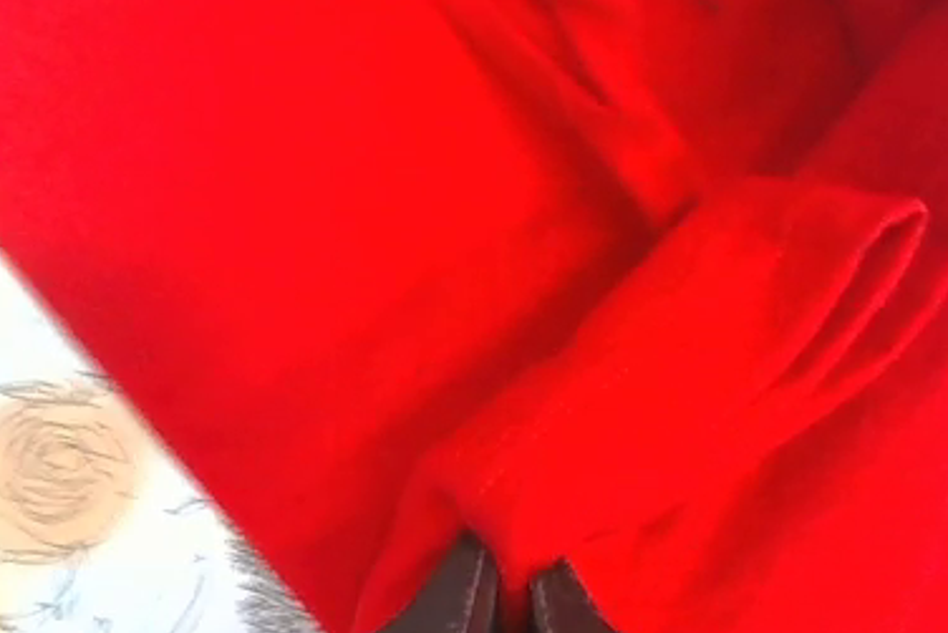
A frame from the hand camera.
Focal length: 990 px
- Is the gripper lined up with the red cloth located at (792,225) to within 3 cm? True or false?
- False.
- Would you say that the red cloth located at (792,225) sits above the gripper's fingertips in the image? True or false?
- True.
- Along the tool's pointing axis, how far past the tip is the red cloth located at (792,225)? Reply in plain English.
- Along the gripper's pointing direction, the red cloth located at (792,225) lies ahead of the fingertips by 0.041 m.
